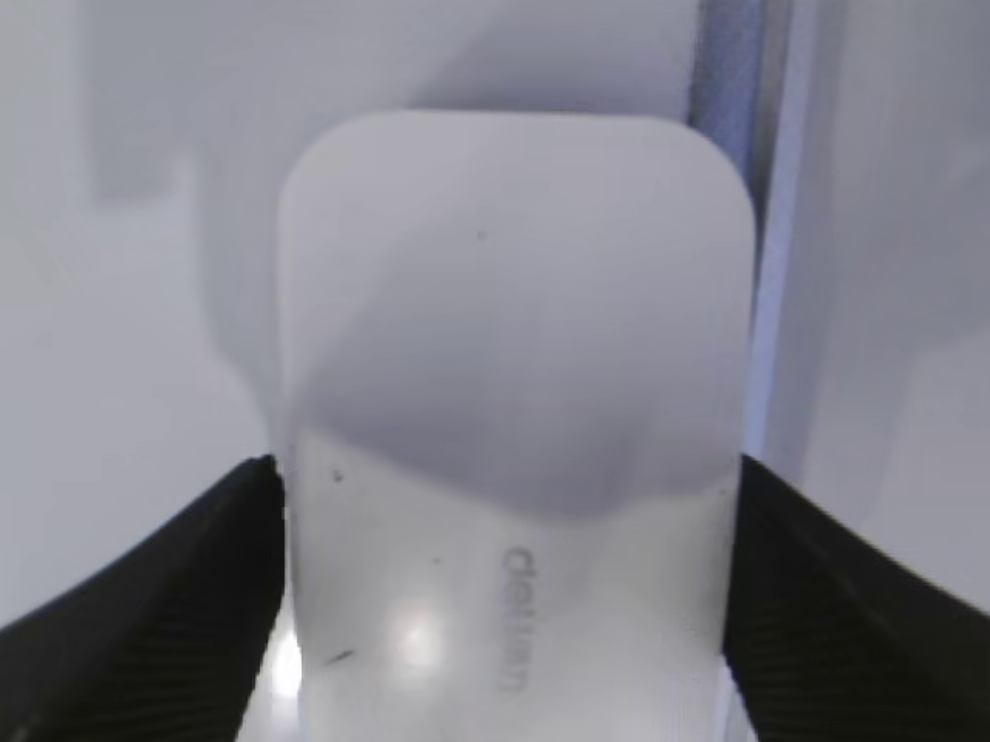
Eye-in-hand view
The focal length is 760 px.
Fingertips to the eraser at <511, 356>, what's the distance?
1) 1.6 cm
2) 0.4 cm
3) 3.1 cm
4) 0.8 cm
3) 3.1 cm
